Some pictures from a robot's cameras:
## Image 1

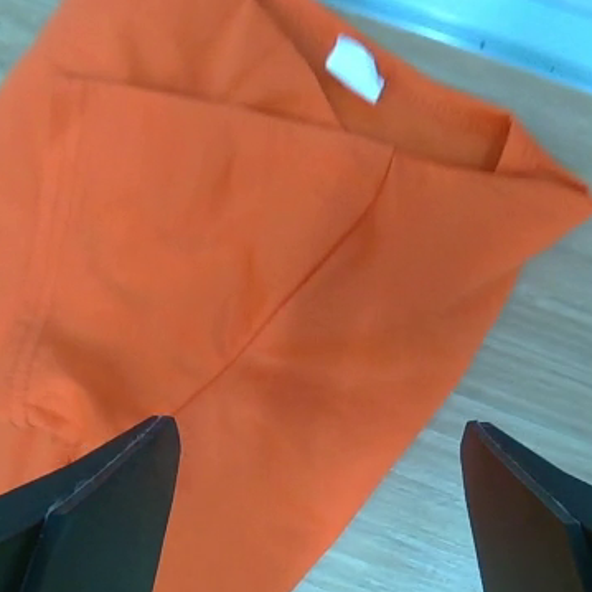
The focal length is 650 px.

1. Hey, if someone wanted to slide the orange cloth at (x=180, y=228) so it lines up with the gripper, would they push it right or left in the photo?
right
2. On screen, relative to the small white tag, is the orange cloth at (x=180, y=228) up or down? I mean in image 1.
down
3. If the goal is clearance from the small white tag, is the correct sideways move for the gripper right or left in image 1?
left
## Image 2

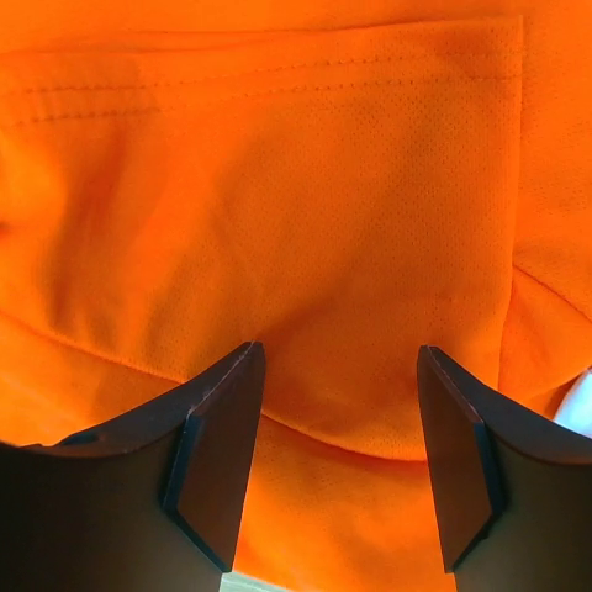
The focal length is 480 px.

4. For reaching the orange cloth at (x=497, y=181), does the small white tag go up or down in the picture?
up
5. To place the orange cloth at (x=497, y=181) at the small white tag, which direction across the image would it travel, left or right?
right
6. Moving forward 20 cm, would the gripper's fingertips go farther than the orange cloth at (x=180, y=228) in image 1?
yep
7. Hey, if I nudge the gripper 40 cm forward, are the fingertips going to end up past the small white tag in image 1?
yep
